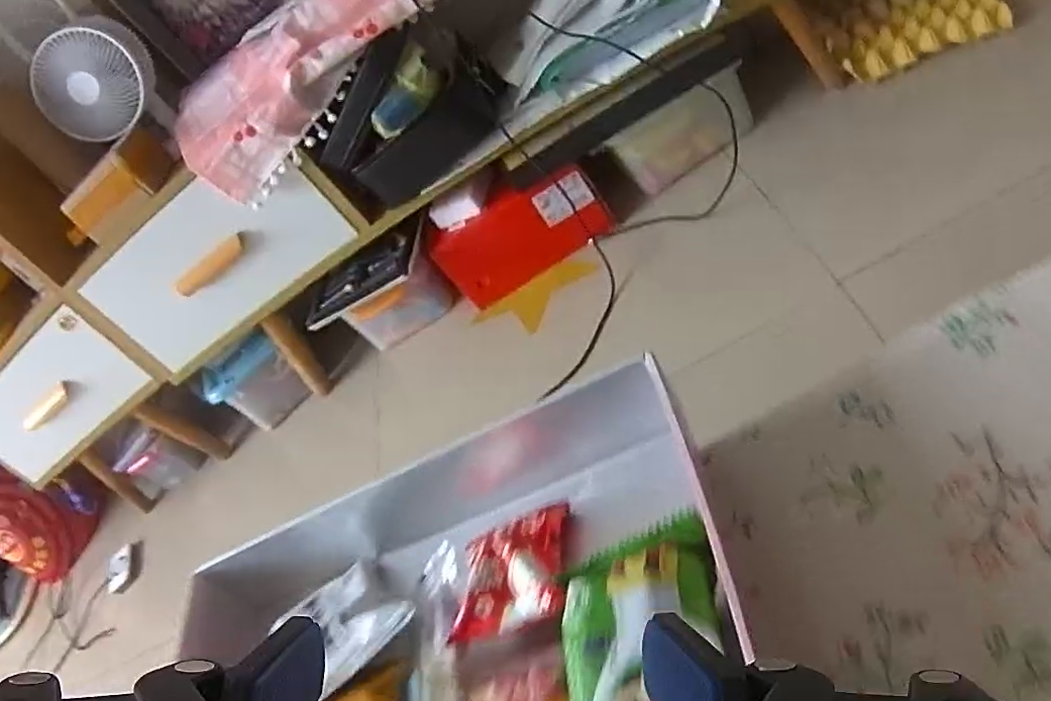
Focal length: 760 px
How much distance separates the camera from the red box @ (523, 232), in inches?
37.1
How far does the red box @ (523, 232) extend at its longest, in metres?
0.225
